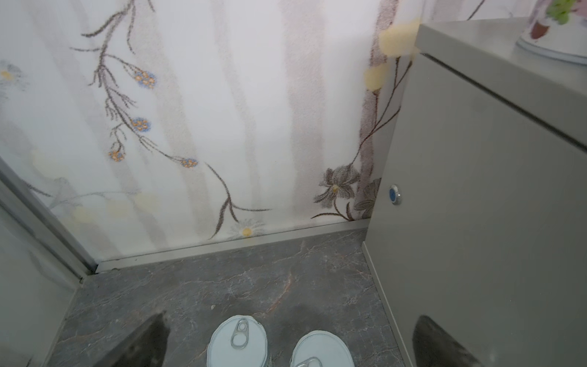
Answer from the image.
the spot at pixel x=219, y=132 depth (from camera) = 37.7 cm
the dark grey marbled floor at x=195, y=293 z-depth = 41.4 cm
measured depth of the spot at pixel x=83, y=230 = 43.0 cm
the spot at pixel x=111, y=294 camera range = 41.4 cm
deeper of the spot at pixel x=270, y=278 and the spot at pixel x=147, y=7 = the spot at pixel x=270, y=278
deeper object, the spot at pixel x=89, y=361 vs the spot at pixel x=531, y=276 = the spot at pixel x=89, y=361
